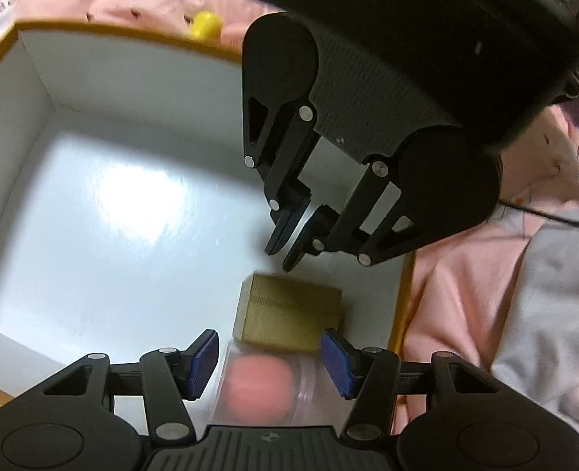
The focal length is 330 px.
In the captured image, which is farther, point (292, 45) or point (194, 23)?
point (194, 23)

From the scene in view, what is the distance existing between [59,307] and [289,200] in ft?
0.592

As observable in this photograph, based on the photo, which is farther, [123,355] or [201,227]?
[201,227]

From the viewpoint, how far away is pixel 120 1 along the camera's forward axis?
0.916 ft

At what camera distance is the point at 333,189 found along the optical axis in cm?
26.1

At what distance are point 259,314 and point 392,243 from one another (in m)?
0.091

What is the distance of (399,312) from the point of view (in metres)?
0.158

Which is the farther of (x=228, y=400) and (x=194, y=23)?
(x=194, y=23)

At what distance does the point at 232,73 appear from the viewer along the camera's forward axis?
0.165 meters

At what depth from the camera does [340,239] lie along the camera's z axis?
5.79 inches

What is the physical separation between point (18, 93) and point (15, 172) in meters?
0.065

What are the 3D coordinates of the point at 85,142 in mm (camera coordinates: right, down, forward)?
(-169, -82, 227)

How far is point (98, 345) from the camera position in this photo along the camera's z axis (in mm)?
189

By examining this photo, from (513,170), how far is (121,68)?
34.3 cm

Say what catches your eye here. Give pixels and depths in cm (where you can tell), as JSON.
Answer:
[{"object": "white cloth", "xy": [551, 308]}, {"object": "black cable", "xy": [551, 216]}, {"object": "pink sponge", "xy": [259, 386], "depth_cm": 19.2}, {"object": "small gold box", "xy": [290, 312], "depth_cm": 18.9}]

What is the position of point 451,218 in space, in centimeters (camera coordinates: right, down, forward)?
(5.6, -0.7, 10.3)

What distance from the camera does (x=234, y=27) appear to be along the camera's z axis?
317mm

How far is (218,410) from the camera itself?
188 millimetres
